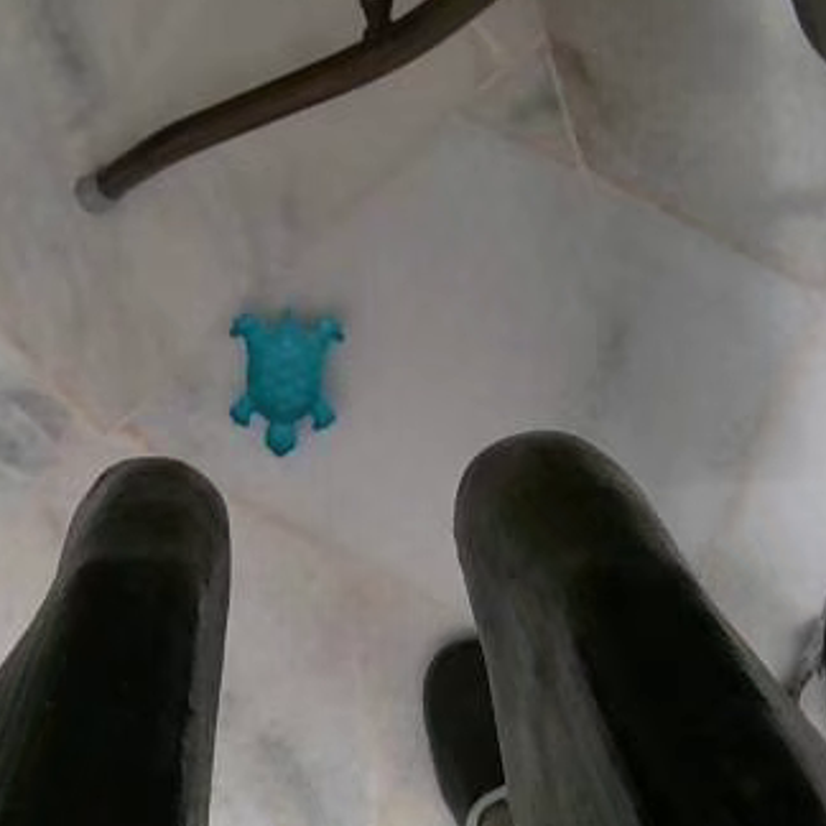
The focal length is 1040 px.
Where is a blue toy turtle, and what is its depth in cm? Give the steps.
Position in the image: (286, 378)
Edges: (286, 309), (286, 455)
Apparent size = 455 - 309 = 146 px
Physical size ≈ 9.4 cm
Distance = focal length · physical size / apparent size = 1040 · 9.4 / 146 = 67.0 cm
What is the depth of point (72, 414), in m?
0.686
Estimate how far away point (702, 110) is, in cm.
66.2
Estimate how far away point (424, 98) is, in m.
0.674
